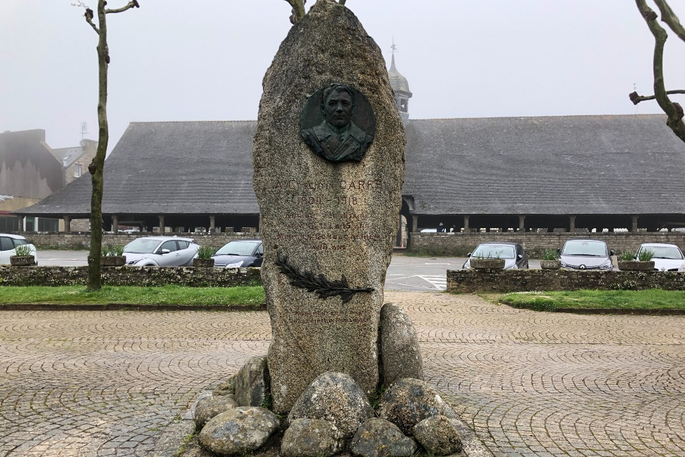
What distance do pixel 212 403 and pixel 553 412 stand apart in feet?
9.64

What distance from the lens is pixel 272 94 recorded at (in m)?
4.61

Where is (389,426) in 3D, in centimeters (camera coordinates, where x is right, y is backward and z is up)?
(33, -381, -138)

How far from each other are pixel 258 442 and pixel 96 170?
396 inches

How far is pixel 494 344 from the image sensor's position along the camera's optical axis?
25.4 ft

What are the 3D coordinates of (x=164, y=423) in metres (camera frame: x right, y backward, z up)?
(-1.49, -4.55, -1.63)

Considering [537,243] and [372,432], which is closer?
[372,432]

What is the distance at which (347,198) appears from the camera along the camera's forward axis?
14.6 feet

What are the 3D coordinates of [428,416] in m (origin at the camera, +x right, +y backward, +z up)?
(0.63, -3.97, -1.37)

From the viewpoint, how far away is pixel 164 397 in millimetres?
5266

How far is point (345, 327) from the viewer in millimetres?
4484

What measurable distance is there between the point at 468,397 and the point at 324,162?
265 cm

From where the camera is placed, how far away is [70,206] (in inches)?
1344

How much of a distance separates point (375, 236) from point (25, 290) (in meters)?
11.3

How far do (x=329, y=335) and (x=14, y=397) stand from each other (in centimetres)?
319

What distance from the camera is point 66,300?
11.3 m

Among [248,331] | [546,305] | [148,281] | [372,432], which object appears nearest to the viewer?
[372,432]

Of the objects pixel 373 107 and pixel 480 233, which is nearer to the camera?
pixel 373 107

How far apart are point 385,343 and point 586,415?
72.2 inches

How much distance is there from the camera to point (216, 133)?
130ft

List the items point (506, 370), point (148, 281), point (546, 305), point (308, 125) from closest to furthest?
point (308, 125)
point (506, 370)
point (546, 305)
point (148, 281)

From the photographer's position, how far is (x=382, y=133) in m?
4.62

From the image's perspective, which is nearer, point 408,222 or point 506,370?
point 506,370
